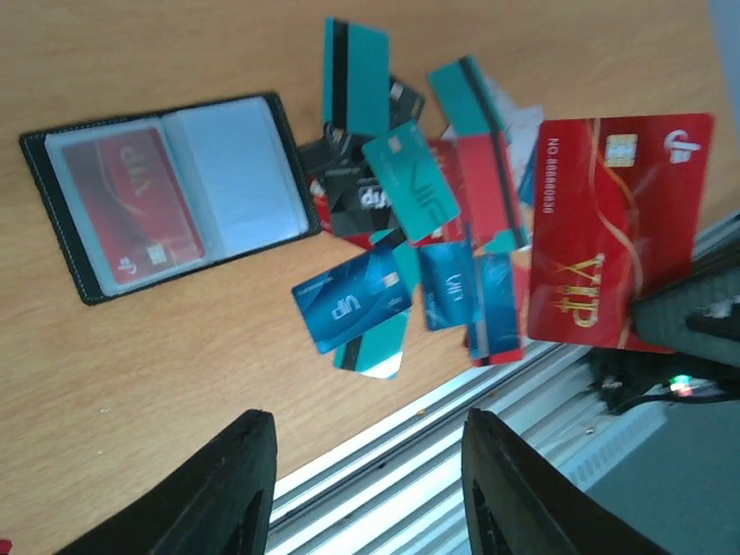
Comparing the card holder at (x=163, y=195) with the red credit card at (x=620, y=179), the object farther away from the gripper's fingertips is the card holder.
Horizontally in the image, the card holder at (x=163, y=195) is, relative to the blue card at (x=399, y=156), to the left.
Camera depth of the blue card at (x=399, y=156) relative to the red credit card at (x=620, y=179): farther.
